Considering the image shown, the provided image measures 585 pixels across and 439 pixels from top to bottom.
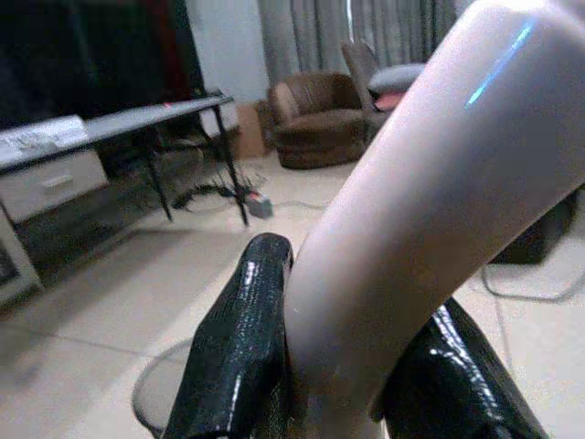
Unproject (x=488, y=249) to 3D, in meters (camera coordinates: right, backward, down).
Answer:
(0.030, -0.056, 0.005)

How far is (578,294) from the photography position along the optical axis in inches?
38.66

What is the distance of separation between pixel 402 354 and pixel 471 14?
5.4cm

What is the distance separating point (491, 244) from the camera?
0.056 metres

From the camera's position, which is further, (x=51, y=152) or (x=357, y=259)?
(x=51, y=152)

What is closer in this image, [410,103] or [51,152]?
[410,103]

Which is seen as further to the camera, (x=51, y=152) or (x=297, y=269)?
(x=51, y=152)

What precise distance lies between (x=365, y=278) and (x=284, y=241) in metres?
0.033

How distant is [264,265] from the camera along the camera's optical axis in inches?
2.82

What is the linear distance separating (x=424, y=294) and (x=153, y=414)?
2.677ft

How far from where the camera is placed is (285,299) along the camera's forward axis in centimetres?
6.5

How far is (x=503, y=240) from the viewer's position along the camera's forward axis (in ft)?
0.188

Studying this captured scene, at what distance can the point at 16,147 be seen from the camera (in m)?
1.042

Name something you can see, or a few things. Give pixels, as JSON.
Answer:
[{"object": "pale dustpan handle", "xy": [411, 220]}]

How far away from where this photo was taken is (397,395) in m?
0.062

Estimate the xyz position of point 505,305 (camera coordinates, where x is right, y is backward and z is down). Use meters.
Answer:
(0.579, -0.999, 0.243)

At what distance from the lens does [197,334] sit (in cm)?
6.2
